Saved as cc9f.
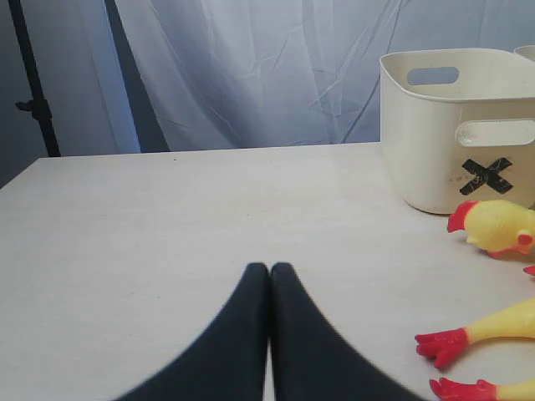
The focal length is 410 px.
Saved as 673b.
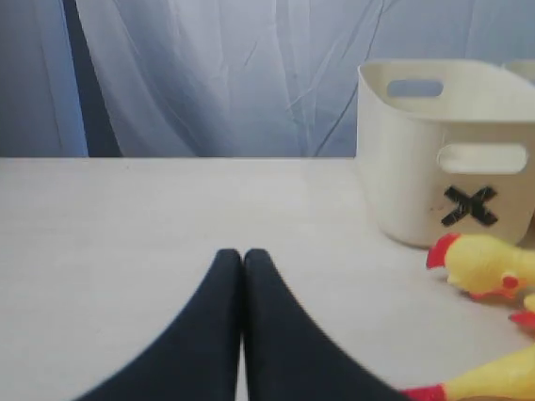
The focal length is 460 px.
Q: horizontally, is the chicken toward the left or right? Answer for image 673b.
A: right
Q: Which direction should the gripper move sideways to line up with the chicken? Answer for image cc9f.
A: right
